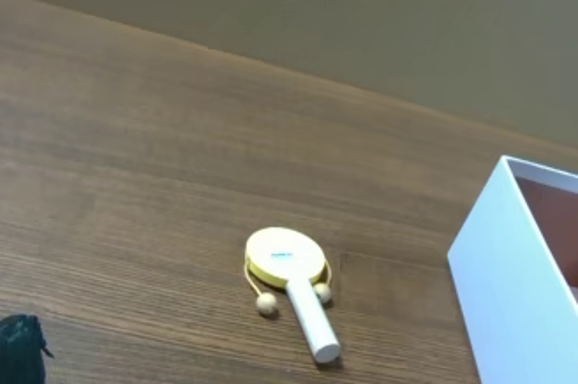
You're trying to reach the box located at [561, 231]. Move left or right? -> Right, that's it.
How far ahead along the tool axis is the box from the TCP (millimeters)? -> That'd be 257 millimeters.
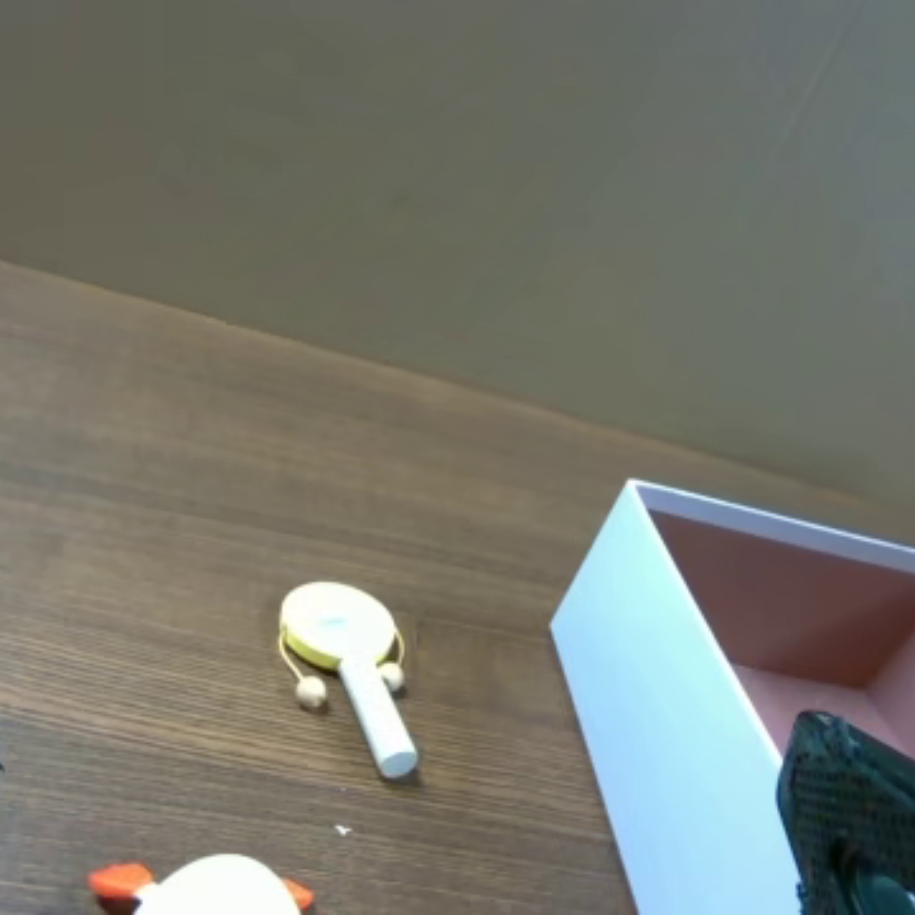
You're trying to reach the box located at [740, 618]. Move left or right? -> Right, that's it.
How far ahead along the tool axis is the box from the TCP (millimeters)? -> That'd be 259 millimeters.
